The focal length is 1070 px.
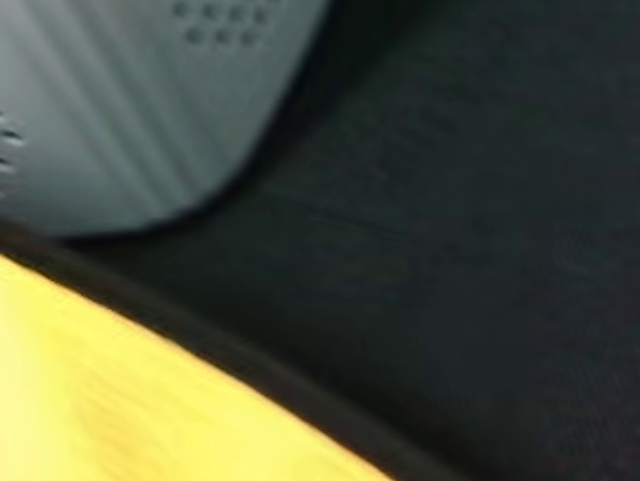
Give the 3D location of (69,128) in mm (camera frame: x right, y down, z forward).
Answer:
(-71, -32, 304)

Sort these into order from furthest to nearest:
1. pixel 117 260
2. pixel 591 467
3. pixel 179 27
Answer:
pixel 117 260, pixel 179 27, pixel 591 467

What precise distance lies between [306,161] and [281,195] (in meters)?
0.016

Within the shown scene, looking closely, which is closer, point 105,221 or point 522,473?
point 522,473

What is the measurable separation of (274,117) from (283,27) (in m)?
0.031

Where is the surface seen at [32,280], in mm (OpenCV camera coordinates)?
(-75, 10, 281)

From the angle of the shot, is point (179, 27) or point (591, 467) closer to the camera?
point (591, 467)

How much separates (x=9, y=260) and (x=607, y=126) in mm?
180

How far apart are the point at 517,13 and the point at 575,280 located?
0.394 feet

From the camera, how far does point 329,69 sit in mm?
385

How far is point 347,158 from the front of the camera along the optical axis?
0.354 m

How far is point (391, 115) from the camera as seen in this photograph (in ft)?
1.181

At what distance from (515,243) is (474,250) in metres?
0.012

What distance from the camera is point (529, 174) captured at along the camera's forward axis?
325 mm

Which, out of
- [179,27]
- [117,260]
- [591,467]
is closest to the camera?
[591,467]

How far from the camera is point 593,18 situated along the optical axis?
0.361 metres

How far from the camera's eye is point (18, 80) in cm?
28.6

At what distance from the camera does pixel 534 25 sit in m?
0.367

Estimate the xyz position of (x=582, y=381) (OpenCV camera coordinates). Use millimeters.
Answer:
(67, 36, 276)

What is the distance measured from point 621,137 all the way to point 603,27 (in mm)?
52

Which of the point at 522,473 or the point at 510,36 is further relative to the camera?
the point at 510,36

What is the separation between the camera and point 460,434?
0.908 feet

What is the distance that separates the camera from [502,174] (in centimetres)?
32.9
